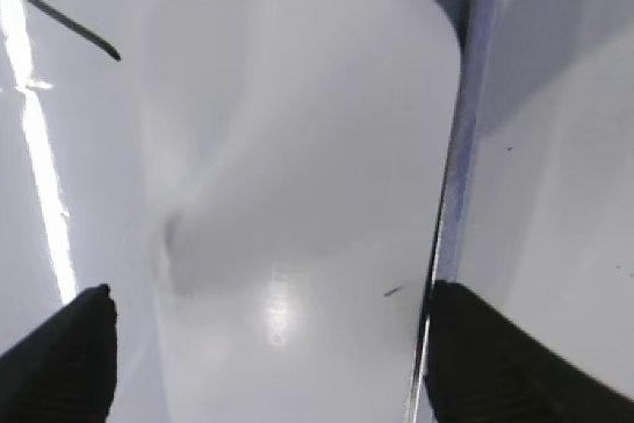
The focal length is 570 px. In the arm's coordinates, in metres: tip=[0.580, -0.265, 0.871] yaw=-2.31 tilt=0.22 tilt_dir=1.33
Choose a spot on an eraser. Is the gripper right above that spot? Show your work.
Eraser: pixel (294, 210)
Where the gripper would land: (275, 295)
Offset right in the picture ≈ 0.003 m
Offset up in the picture ≈ 0.022 m
Picture right, in the arm's axes = (cos(yaw), sin(yaw)) = (cos(-2.31), sin(-2.31)) = (-0.674, -0.739)
Picture up, in the arm's axes = (-sin(yaw), cos(yaw)) = (0.739, -0.674)
Move = offset right × picture right + offset up × picture up = 0.003 × (-0.674, -0.739) + 0.022 × (0.739, -0.674) = (0.014, -0.017) m
Goal = tip + move = (0.580, -0.265) + (0.014, -0.017) = (0.594, -0.282) m
Length of the move = √(0.014² + (-0.017)²) = 0.022 m
Lined up (within 0.02 m)? 0.022 ≥ 0.02, so no
